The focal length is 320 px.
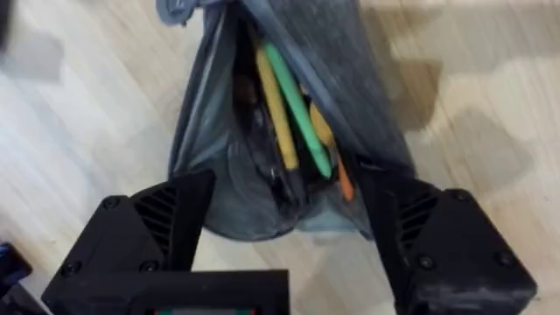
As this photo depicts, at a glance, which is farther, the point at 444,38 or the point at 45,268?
the point at 45,268

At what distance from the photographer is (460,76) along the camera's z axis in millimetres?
217

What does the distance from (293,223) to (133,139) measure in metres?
0.164

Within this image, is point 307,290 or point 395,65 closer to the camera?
point 395,65

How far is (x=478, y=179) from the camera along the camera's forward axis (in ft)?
0.786

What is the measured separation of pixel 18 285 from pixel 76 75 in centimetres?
30.2

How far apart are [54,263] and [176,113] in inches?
10.25

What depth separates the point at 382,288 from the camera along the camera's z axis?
0.957 ft

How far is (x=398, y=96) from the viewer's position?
229 millimetres

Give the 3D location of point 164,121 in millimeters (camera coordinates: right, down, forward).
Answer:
(-102, -28, 275)

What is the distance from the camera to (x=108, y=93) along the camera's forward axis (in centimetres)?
27.6

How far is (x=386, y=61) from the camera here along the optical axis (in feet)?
0.730

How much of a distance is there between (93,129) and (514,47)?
338 millimetres

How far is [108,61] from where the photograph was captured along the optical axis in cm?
26.6

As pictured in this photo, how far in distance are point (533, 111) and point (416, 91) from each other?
0.251 feet

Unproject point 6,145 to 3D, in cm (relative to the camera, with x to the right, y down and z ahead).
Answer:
(-28.0, -0.7, 32.2)

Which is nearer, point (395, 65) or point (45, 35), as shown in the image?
point (395, 65)

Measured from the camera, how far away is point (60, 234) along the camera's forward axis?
0.352m

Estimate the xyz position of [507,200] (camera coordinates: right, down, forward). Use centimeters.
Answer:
(16.8, 3.6, 24.1)

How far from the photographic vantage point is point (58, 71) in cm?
27.9

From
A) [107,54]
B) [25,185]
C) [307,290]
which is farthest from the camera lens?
[25,185]

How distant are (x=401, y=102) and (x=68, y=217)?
348 millimetres

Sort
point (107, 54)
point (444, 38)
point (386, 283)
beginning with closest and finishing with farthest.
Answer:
point (444, 38) → point (107, 54) → point (386, 283)
